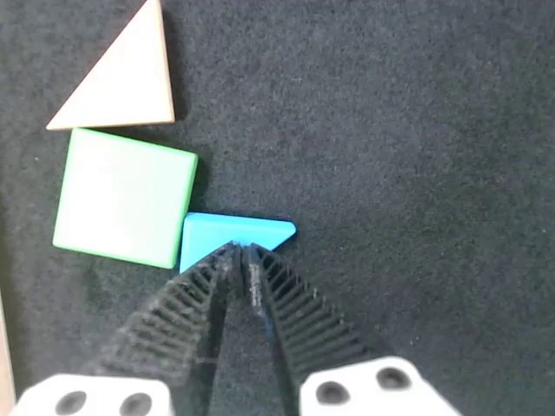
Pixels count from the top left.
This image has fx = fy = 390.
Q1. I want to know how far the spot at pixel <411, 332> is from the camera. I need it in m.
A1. 0.140

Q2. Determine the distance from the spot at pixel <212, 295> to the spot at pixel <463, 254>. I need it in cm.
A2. 9.0

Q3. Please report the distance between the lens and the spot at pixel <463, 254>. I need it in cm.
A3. 13.8

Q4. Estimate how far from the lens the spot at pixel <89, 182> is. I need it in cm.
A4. 11.6

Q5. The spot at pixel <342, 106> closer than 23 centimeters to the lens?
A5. Yes.

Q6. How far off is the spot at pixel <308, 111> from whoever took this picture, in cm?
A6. 12.8

